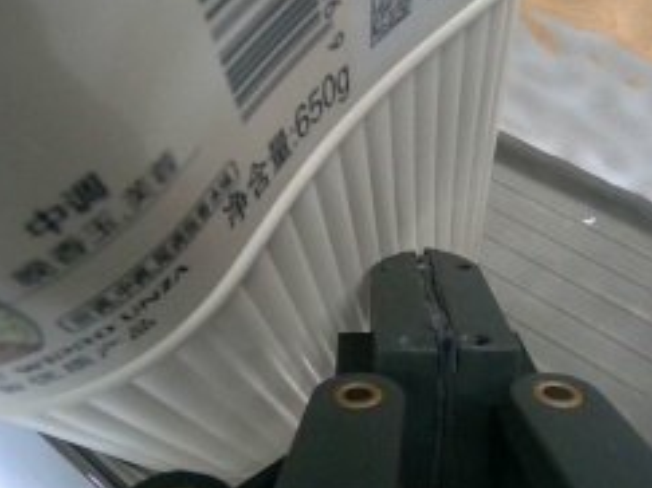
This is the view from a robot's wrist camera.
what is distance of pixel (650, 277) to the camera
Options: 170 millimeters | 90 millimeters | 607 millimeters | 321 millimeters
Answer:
170 millimeters
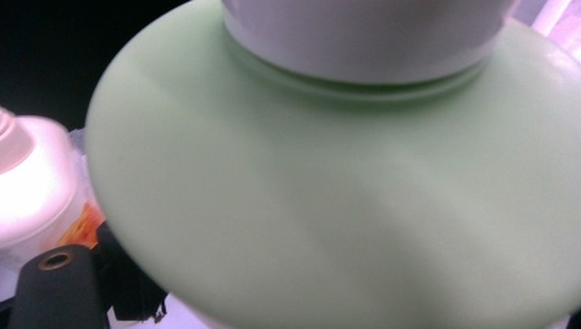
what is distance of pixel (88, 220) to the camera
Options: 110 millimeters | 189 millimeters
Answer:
189 millimeters
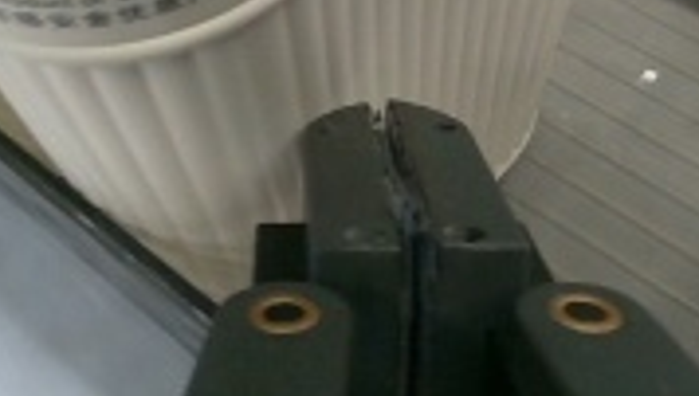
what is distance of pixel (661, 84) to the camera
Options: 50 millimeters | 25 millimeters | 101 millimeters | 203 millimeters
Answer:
203 millimeters
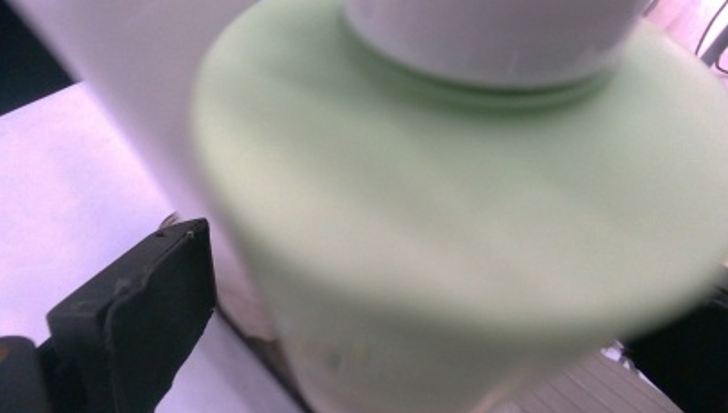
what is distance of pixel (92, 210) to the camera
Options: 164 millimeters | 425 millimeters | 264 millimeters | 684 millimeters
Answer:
264 millimeters
